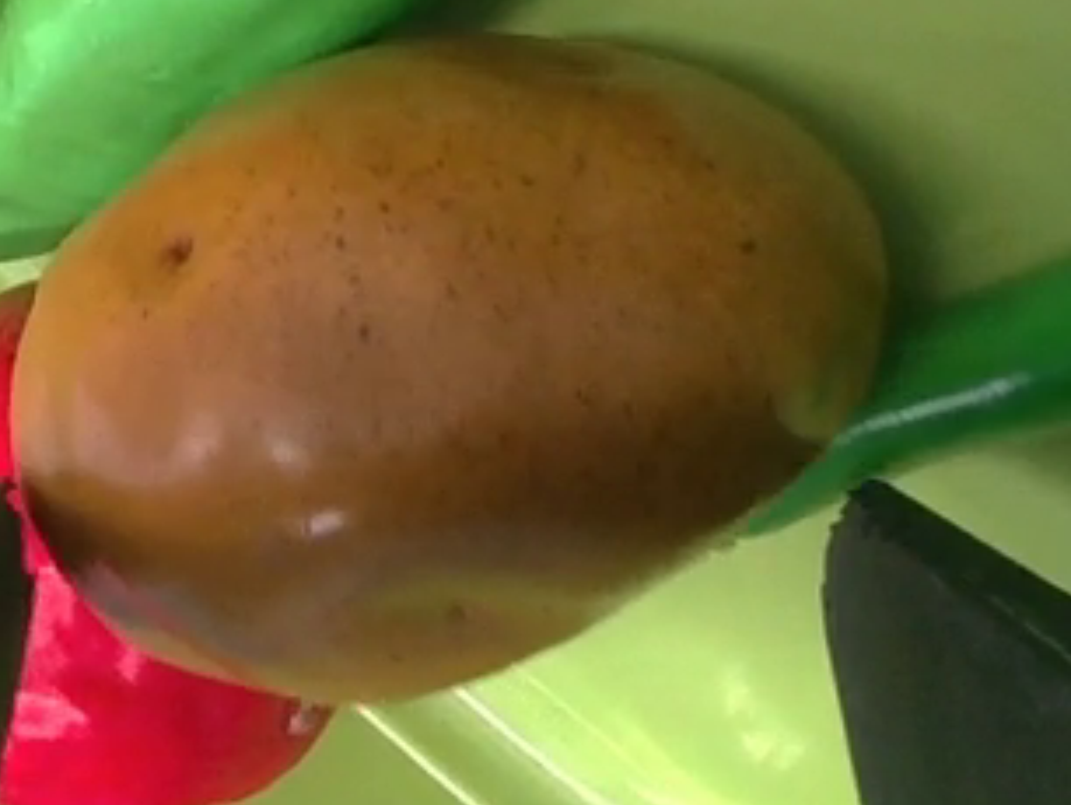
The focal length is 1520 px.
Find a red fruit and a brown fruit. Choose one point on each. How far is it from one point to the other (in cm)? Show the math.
Red fruit: at (148, 740), depth ≈ 18.2 cm
Brown fruit: at (456, 330), depth ≈ 11.4 cm
Gap in the image plane ≈ 6.2 cm
Depth gap = 18.2 - 11.4 = 6.8 cm
Distance = √(gap in the image plane² + depth gap²) = √(6.2² + 6.8²) = 9.2 cm
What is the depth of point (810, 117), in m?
0.145
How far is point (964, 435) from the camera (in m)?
0.139
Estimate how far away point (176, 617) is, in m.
0.130
